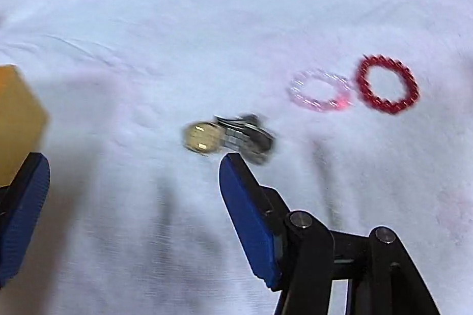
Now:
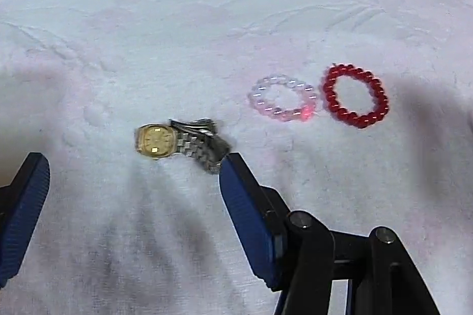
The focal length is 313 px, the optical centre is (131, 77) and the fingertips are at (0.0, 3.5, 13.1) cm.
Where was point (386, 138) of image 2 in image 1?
[417, 122]
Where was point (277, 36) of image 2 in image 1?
[310, 33]
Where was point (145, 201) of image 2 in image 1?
[196, 193]
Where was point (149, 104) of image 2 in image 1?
[195, 103]
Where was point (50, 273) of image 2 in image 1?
[107, 264]
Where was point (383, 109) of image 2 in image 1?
[414, 96]
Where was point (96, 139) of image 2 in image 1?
[147, 138]
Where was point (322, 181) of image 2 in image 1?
[359, 165]
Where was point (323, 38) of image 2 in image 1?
[353, 33]
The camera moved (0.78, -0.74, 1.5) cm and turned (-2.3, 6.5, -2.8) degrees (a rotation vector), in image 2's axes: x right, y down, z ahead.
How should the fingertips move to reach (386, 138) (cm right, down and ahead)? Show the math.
In image 1: (417, 122)
Lens distortion: too large to triangulate
Estimated depth ≈ 17.1 cm
Right of the camera ≈ 18.8 cm
Down from the camera ≈ 4.5 cm
Offset = (right, down, depth) - fingertips = (18.8, 4.5, 17.1) - (0.0, 3.5, 13.1) = (18.8, 1.0, 4.0) cm
Between the fingers? no
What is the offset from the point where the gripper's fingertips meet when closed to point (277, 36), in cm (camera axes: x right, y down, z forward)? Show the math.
In image 1: (310, 33)
Lens distortion: too large to triangulate
Estimated depth ≈ 25.9 cm
Right of the camera ≈ 13.2 cm
Down from the camera ≈ -3.7 cm
Offset = (right, down, depth) - fingertips = (13.2, -3.7, 25.9) - (0.0, 3.5, 13.1) = (13.2, -7.2, 12.8) cm
Between the fingers? no
